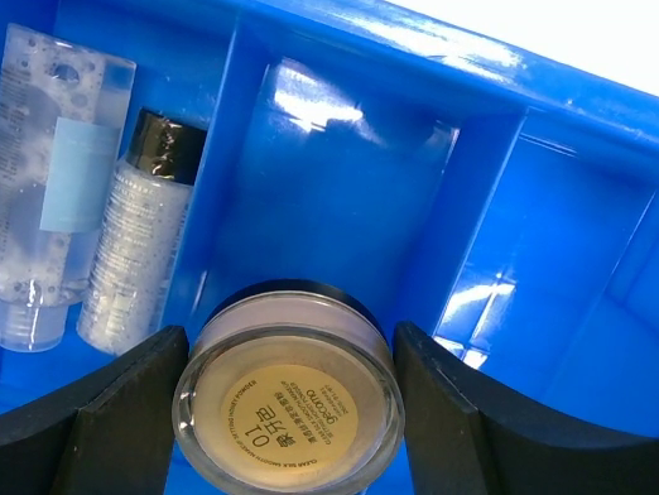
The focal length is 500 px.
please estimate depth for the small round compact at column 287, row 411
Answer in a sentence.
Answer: It's roughly 11.7 centimetres from the lens.
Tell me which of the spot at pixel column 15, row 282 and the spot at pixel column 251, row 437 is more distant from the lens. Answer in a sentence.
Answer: The more distant is the spot at pixel column 15, row 282.
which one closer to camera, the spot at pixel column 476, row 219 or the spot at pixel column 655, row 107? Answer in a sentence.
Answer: That would be the spot at pixel column 655, row 107.
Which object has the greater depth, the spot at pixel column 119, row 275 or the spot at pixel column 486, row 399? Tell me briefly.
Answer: Looks like the spot at pixel column 119, row 275.
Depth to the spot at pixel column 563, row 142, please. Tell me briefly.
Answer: Maybe 16.7 centimetres.
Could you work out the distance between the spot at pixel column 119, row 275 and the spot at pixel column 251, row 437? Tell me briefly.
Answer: About 8.6 centimetres, straight-line.
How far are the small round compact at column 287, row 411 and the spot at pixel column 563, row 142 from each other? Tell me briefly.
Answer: Roughly 12.4 centimetres.
